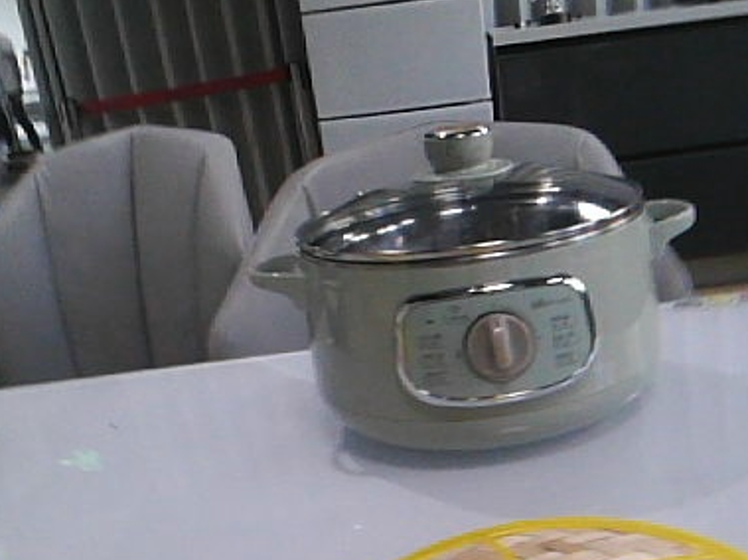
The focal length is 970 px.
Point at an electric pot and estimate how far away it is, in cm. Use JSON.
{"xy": [480, 302], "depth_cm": 56.4}
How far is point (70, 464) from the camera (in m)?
0.727
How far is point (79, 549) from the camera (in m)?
0.597
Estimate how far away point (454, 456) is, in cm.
64.3
